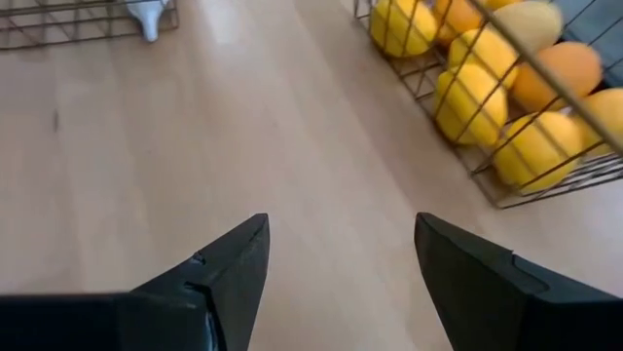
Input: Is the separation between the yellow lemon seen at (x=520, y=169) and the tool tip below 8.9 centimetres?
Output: nope
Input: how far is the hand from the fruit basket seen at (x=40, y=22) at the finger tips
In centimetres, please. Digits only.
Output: 37.2
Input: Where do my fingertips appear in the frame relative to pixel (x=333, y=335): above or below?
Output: above
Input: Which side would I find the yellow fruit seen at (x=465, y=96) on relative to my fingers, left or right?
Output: right
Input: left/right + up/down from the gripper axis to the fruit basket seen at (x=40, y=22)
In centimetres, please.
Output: left by 27.3 / up by 8.7
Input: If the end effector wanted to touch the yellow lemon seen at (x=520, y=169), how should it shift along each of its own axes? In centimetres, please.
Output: right by 15.3 / down by 2.6 / forward by 13.8
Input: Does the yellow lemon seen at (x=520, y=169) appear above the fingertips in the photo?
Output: yep
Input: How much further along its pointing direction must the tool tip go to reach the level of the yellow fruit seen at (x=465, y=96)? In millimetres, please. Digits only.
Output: 167
